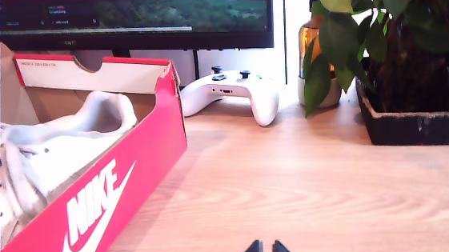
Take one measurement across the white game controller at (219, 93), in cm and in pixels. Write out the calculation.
Physical size ≈ 14.4 cm
Opposite edges: (183, 89), (278, 101)
Size in pixels = √((278 − 183)² + (101 − 89)²) = 96 px
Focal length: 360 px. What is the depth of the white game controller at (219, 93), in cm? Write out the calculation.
Distance from the camera = focal length × physical size / size in pixels = 360 × 14.4 / 96 = 54.0 cm
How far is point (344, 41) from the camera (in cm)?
40.2
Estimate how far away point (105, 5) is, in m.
0.44
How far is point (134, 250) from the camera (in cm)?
31.4
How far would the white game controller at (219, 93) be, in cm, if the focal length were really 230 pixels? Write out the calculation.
Distance from the camera = focal length × physical size / size in pixels = 230 × 14.4 / 96 = 34.5 cm
